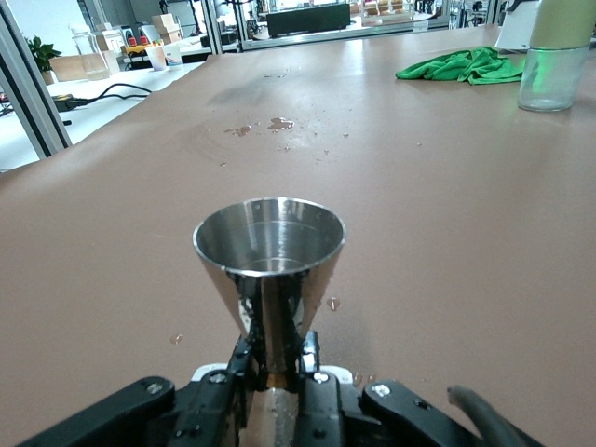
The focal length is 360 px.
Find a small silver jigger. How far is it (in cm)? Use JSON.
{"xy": [267, 251], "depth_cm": 13.9}
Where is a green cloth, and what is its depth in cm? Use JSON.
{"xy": [479, 65], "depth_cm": 73.9}
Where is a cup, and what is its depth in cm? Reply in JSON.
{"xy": [155, 53], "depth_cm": 146.6}
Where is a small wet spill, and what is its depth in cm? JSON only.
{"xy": [333, 303], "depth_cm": 24.8}
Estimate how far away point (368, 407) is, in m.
0.108
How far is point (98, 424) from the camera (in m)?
0.094
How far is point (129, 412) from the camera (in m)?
0.099
